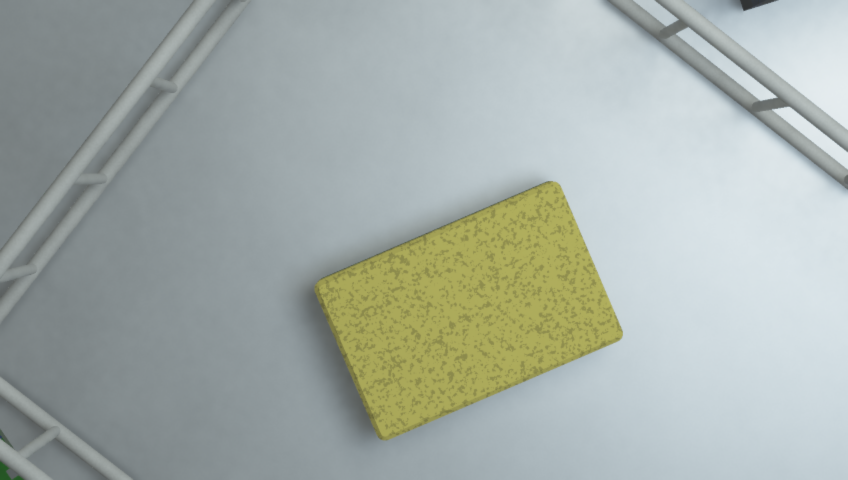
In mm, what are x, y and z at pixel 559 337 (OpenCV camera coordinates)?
(57, 41, 819)

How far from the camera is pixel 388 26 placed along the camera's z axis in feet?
2.752

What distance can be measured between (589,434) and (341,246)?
0.441ft

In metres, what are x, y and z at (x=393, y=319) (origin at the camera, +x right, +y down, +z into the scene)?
(-0.013, 0.033, 0.819)

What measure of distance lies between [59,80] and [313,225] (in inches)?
4.94

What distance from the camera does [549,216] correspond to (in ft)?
2.681

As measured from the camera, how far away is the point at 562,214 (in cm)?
81.7

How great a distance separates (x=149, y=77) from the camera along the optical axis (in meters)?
0.744

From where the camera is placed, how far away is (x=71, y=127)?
0.840 metres

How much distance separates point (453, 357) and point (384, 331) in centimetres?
3.1

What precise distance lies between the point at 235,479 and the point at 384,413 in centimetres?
7.6

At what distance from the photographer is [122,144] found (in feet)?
2.733

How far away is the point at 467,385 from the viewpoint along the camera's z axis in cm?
82.0

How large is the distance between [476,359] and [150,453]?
149 mm

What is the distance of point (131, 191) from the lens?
0.841m

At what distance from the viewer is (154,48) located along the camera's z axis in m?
0.839

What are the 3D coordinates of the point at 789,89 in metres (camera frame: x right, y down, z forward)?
(0.139, -0.057, 0.745)

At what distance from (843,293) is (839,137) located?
118 millimetres
